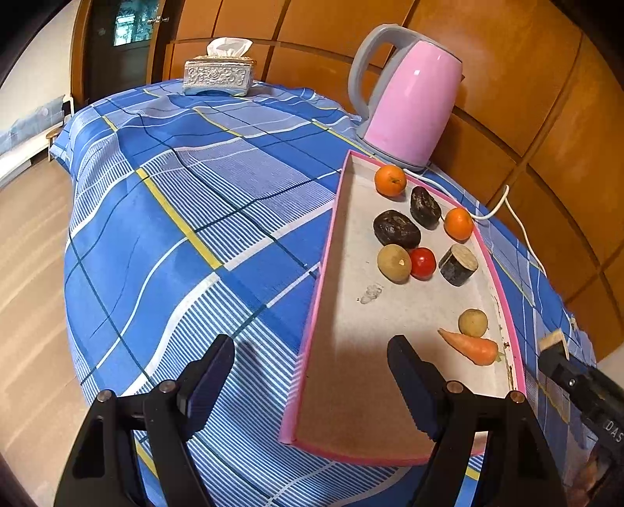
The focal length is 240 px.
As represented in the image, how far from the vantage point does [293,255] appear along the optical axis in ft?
0.563

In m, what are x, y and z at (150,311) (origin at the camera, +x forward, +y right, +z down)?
(0.141, -0.113, 0.028)

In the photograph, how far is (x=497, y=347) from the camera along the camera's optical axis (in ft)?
0.466

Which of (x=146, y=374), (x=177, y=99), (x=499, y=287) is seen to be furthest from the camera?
(x=177, y=99)

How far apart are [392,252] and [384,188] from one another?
121 mm

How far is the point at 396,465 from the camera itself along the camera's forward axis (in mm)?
77

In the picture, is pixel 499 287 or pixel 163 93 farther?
pixel 163 93

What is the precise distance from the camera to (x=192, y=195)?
18.3cm

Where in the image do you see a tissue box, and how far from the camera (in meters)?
(218, 74), 0.381 meters

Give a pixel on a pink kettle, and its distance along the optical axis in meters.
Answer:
[405, 105], 0.280 meters

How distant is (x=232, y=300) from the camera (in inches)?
5.46

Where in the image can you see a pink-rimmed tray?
[332,242]

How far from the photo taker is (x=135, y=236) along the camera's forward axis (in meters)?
0.155

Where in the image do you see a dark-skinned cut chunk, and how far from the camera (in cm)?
(457, 264), 19.2 cm

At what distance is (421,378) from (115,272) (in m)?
0.224

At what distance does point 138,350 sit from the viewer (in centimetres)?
14.0

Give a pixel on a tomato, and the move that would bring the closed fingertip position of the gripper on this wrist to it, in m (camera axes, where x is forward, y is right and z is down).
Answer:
(422, 263), offset (0.051, 0.093, -0.041)

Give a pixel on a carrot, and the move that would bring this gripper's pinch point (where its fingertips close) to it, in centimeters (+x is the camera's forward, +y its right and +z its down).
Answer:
[470, 346], offset (1.8, 12.5, 2.4)

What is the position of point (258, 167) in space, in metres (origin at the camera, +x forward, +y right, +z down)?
(0.240, -0.056, -0.113)

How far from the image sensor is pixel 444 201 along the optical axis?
11.12 inches

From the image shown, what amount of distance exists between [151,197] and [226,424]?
0.604 ft

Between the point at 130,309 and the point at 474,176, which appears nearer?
the point at 130,309

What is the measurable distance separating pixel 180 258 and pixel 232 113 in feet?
1.136
